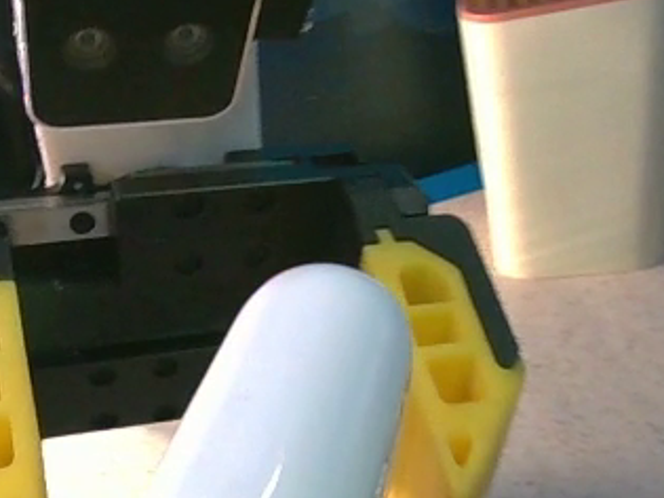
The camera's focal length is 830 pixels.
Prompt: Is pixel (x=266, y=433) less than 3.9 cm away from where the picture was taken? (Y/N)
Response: N

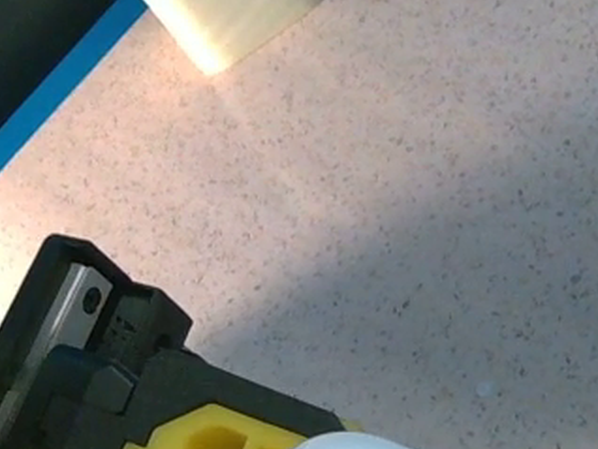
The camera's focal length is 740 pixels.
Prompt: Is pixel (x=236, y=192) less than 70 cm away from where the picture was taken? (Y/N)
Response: Y

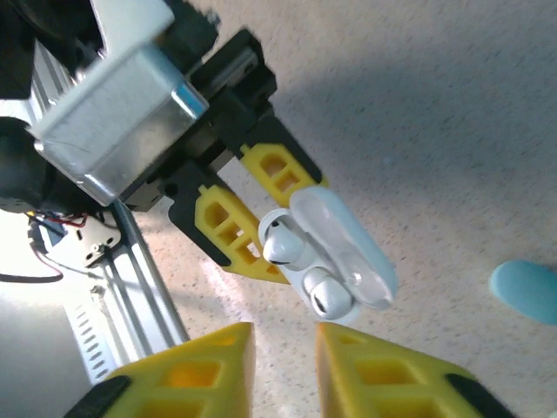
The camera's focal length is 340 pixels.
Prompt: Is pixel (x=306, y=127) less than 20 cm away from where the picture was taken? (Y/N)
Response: N

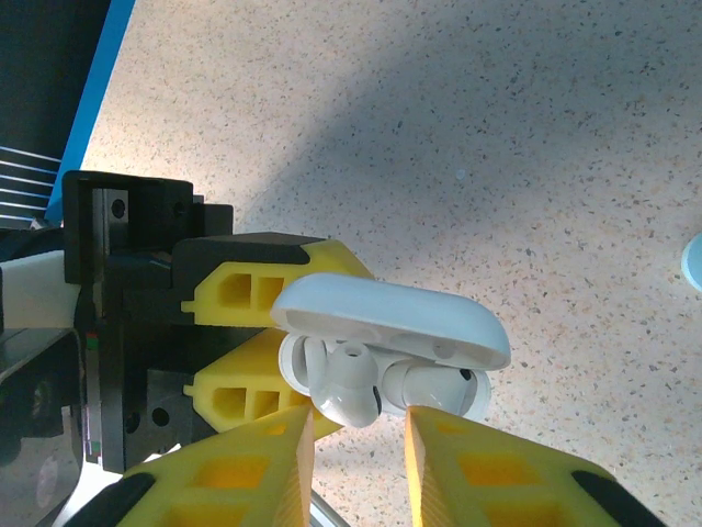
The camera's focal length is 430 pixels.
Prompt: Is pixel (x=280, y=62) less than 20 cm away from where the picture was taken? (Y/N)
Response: N

